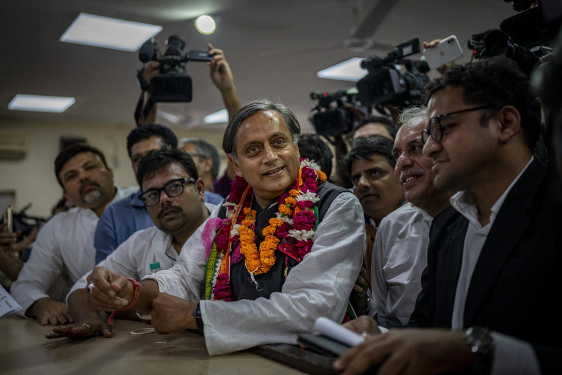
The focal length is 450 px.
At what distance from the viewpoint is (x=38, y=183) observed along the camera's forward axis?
29.7 ft

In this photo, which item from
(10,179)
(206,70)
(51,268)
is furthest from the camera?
(10,179)

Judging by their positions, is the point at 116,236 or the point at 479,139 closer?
the point at 479,139

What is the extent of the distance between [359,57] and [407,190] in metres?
4.54

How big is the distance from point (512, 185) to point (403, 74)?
186 cm

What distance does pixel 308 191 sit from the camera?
69.8 inches

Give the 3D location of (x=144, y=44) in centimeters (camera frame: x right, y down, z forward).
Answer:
(-97, -102, 321)

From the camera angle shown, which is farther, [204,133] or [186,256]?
[204,133]

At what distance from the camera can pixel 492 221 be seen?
1.27 meters

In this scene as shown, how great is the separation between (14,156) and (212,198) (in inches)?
283

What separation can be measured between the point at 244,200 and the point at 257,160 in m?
0.26

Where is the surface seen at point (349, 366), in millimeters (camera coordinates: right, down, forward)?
(154, 403, 1015)

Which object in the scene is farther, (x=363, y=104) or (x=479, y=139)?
(x=363, y=104)

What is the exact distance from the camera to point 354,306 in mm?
1715

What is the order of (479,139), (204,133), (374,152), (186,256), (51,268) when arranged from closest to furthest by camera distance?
(479,139)
(186,256)
(374,152)
(51,268)
(204,133)

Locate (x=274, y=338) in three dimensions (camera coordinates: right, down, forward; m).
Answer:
(-0.02, 0.48, 1.44)

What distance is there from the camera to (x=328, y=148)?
8.70 ft

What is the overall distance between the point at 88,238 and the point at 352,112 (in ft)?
7.38

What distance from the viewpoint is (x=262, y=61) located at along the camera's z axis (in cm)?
593

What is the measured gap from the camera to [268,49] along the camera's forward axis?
5.54m

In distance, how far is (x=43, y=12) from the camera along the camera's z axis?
4.28 meters

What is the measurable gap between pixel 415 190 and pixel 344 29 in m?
3.67

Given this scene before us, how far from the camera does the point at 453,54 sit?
2.35 meters
